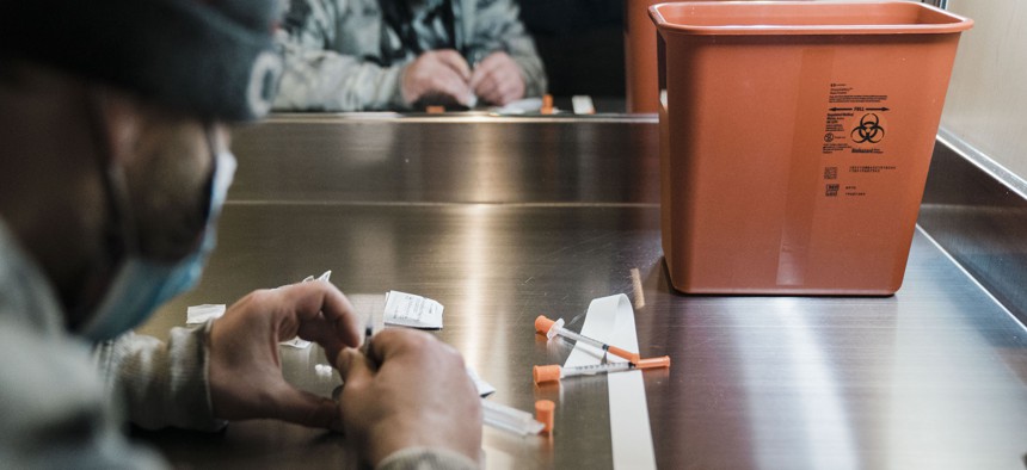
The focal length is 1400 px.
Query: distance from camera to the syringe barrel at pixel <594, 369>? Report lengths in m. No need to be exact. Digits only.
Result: 1.2
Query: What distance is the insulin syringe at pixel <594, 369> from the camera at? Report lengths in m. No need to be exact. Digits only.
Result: 1.2
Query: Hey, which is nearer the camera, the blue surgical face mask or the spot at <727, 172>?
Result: blue surgical face mask
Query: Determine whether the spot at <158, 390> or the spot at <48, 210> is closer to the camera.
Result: spot at <48, 210>
